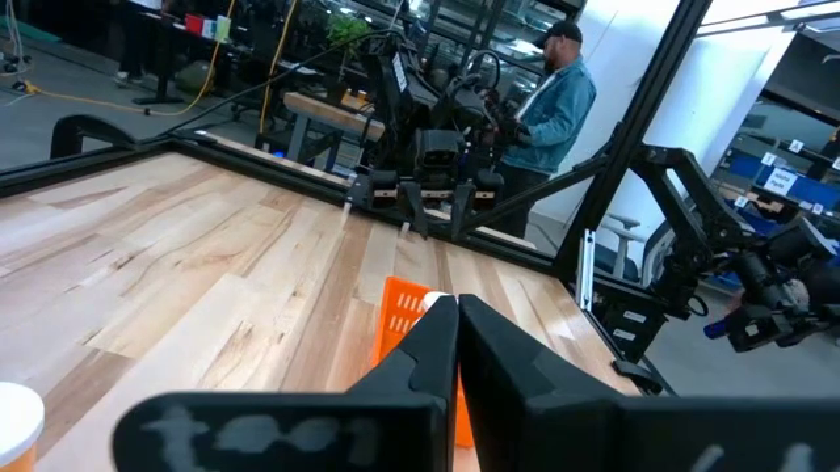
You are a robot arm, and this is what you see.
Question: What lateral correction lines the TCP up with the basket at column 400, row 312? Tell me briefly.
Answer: 3.4 cm to the left to line up with the basket at column 400, row 312.

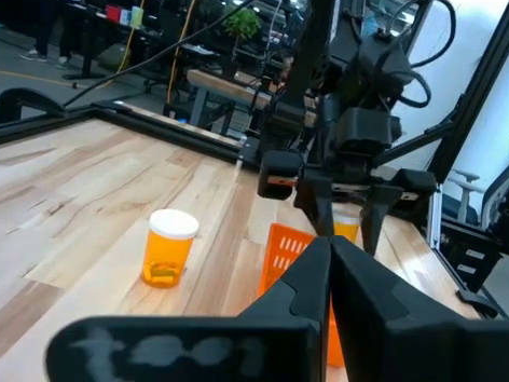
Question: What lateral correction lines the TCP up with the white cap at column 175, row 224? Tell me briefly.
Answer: 12.8 cm to the left to line up with the white cap at column 175, row 224.

